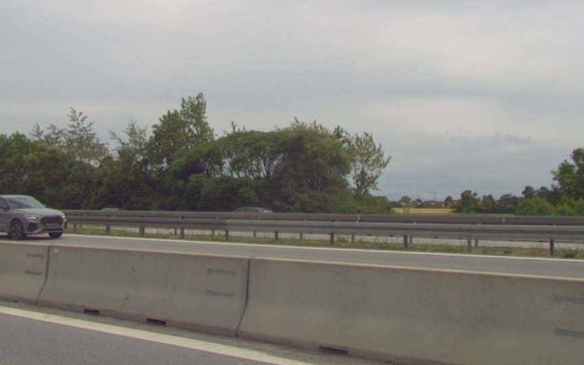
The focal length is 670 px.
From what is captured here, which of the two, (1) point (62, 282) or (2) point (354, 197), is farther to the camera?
(2) point (354, 197)

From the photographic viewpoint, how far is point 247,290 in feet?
23.3

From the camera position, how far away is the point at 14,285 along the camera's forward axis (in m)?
9.28

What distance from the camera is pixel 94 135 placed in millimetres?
75106

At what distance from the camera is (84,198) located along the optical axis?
68.5 m

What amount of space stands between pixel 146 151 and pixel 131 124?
9.77 metres

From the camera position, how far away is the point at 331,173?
5328 cm

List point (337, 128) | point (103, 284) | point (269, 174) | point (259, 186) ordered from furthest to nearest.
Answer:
point (337, 128), point (269, 174), point (259, 186), point (103, 284)

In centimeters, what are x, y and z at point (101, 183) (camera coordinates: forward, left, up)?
(6828, 1982, -10)

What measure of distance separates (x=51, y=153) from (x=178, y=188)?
87.0 feet

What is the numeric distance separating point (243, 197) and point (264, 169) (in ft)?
18.1

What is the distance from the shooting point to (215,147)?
190 feet

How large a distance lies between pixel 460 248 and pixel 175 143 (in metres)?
44.7

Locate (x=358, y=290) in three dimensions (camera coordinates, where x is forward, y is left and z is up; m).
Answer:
(6.45, -0.60, -0.98)

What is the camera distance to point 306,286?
22.1 ft

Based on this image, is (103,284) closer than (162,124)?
Yes

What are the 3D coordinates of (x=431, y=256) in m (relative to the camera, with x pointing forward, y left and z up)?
(17.18, -3.33, -1.75)

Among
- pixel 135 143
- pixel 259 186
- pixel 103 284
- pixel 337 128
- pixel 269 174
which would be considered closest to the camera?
pixel 103 284

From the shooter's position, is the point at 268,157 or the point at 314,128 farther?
the point at 314,128

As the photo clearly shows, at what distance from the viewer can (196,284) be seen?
753cm

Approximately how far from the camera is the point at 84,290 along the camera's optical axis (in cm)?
847

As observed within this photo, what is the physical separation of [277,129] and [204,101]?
10802 mm

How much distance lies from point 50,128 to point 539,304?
74359 mm
